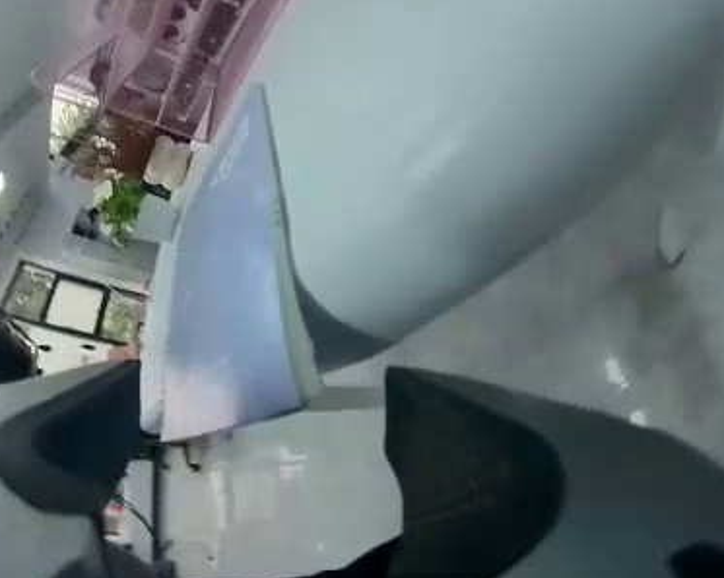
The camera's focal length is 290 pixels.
> How much distance separates the camera from point column 123, row 200? Round it. Spell it out.
thirty-two centimetres
> Checking: how far is point column 78, row 352 from my camera right now? Round it. Spell it out.
two hundred eighty-four centimetres
> the depth at point column 313, row 417? Round it. Spell it out.
one hundred twenty-eight centimetres
> Is the distance from the camera to point column 32, row 255 smaller than the distance from the camera to point column 28, row 22? Answer yes or no.
no
> Point column 57, row 334 is how far from the camera? Round it. Spell it out.
two hundred sixty-seven centimetres
> In three-dimensional space, how far apart are point column 28, row 22 and point column 123, row 200? Round it. Spell it out.
three hundred seventy-five centimetres
